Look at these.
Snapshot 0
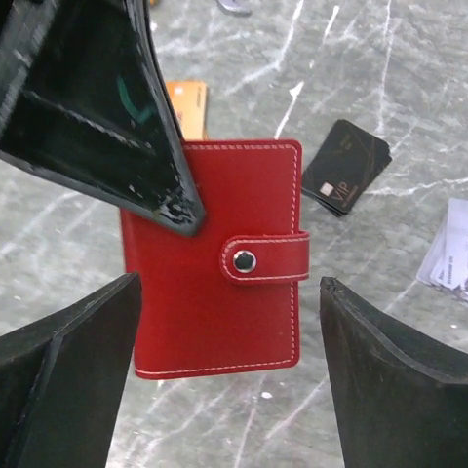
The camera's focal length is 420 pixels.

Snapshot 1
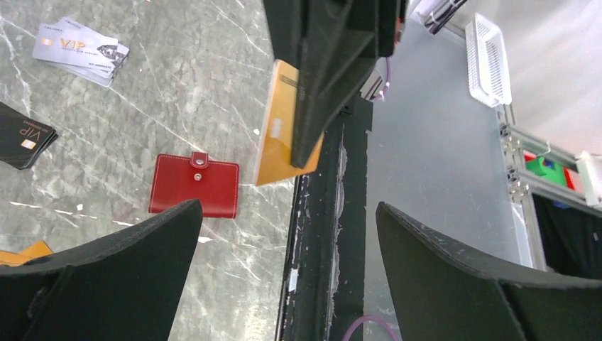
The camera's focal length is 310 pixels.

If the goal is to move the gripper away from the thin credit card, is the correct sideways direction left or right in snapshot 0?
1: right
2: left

2

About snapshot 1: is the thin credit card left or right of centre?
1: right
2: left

2

